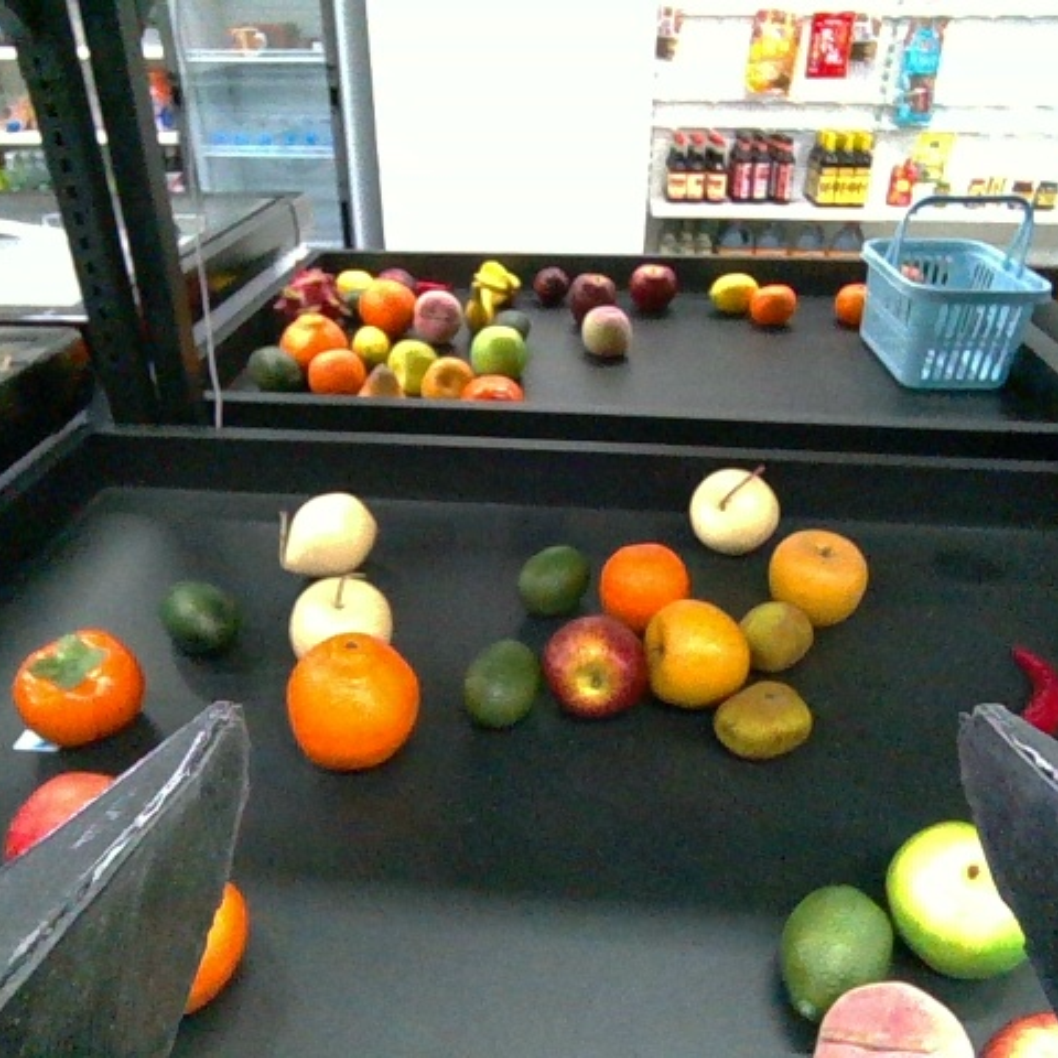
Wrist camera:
Prompt: What's the length of the vector from the orange seen at [355, 693] to the lime seen at [503, 677]? Tell me briefly.
Response: 122 millimetres

Prompt: Find the true width of the lime seen at [503, 677]. Answer in a sentence.
Response: That'd be about 58 millimetres.

Prompt: In this image, is the orange seen at [355, 693] narrower than 60 millimetres? (yes/no)
Response: no

